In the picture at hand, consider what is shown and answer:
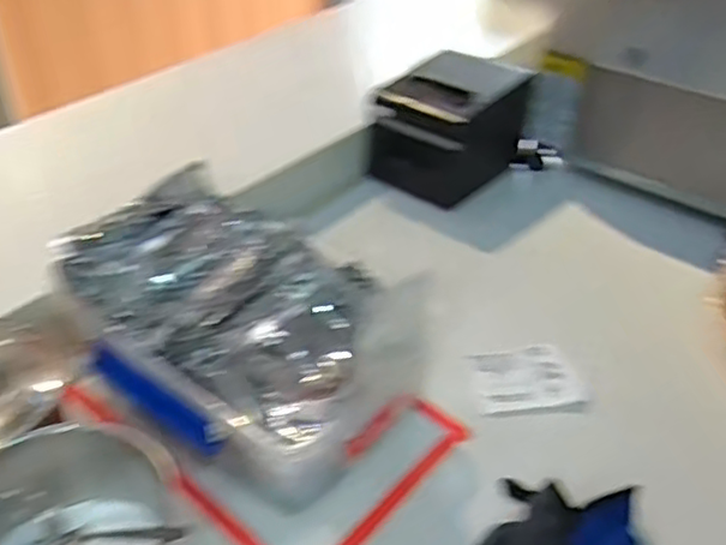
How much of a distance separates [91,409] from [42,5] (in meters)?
2.234

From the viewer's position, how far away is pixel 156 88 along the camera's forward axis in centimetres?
114.1

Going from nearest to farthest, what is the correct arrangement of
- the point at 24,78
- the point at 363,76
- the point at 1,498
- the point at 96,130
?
the point at 1,498, the point at 96,130, the point at 363,76, the point at 24,78

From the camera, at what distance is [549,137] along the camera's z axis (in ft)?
3.134

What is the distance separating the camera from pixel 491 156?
94.0cm

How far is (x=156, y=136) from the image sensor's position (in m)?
1.154

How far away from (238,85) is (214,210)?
53.4cm

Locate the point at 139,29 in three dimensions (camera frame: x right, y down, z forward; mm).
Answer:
(-816, -888, 2735)

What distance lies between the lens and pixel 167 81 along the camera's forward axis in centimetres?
114.8

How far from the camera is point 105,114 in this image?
110.1 cm

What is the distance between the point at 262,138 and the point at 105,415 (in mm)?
627

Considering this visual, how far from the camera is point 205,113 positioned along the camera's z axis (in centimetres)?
117.1

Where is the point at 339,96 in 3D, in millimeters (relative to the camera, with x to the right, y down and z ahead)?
(-38, -278, 1184)

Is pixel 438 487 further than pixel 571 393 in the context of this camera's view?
No

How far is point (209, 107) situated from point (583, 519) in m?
0.862

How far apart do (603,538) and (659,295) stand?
273mm

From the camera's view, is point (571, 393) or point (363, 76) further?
point (363, 76)

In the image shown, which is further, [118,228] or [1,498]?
[118,228]

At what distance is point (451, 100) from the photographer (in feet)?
2.952

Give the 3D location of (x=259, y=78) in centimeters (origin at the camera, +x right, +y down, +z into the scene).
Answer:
(-16.2, -30.5, 117.7)

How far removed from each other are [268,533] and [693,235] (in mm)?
610

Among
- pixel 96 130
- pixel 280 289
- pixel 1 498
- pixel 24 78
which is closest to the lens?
pixel 1 498

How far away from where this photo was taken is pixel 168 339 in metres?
0.583
